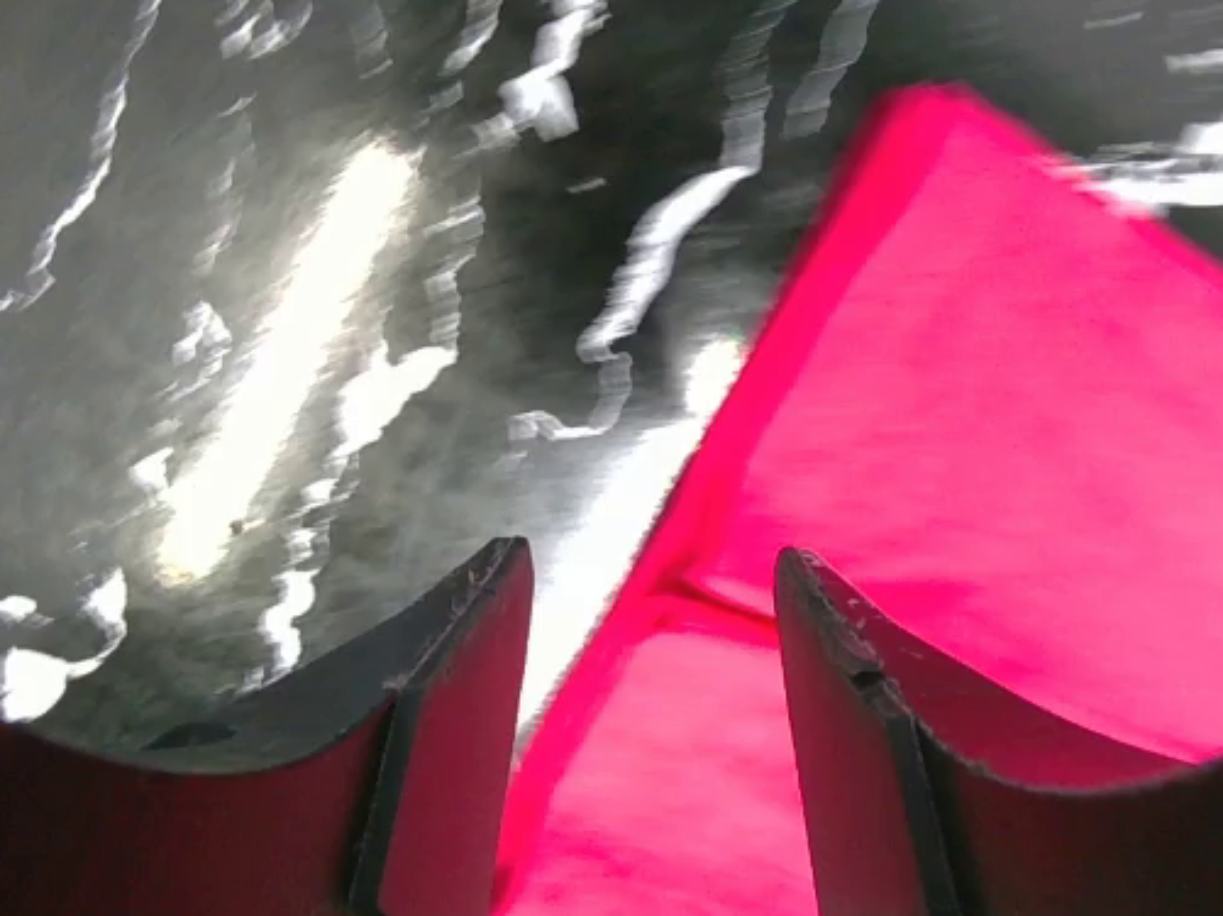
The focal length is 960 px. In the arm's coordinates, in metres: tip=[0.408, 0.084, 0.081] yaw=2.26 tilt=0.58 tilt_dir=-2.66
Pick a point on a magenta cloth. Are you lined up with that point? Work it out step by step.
Magenta cloth: at (1136, 494)
Spot straight below the gripper: (615, 445)
Error right in the picture ≈ 0.126 m
Error up in the picture ≈ -0.014 m
Picture right, in the arm's axes = (cos(yaw), sin(yaw)) = (cos(2.26), sin(2.26)) = (-0.636, 0.772)
Picture up, in the arm's axes = (-sin(yaw), cos(yaw)) = (-0.772, -0.636)
Move = error right × picture right + error up × picture up = 0.126 × (-0.636, 0.772) + (-0.014) × (-0.772, -0.636) = (-0.069, 0.106) m
New position = tip + move = (0.408, 0.084) + (-0.069, 0.106) = (0.339, 0.190) m
Distance to move = √((-0.069)² + 0.106²) = 0.126 m
Lined up (within 0.02 m)? 0.126 ≥ 0.02, so no
